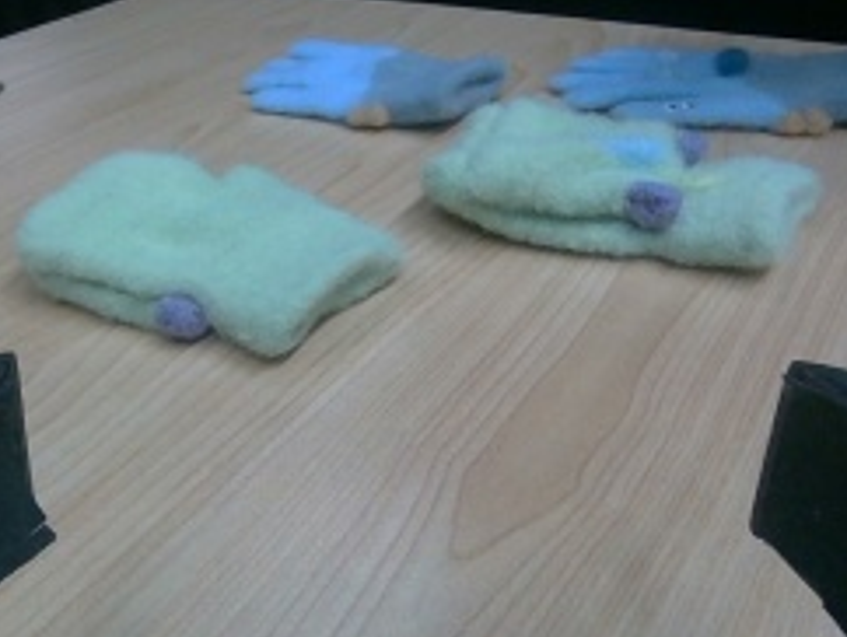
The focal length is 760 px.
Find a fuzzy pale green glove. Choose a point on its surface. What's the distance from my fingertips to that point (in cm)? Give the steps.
Where the fingertips would meet: at (386, 411), depth ≈ 11.4 cm
Fuzzy pale green glove: at (194, 253), depth ≈ 22.8 cm
Ahead = object depth - fingertip depth = 22.8 - 11.4 = 11.4 cm
Right of the fingertips ≈ -4.8 cm
Down from the fingertips ≈ -4.0 cm
Total distance = √(ahead² + right² + down²) = √(11.4² + (-4.8)² + (-4.0)²) = 13.0 cm
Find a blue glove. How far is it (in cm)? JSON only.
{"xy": [365, 85], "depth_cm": 35.2}
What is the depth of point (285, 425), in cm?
19.1
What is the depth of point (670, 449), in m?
0.174
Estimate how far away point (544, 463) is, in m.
0.174
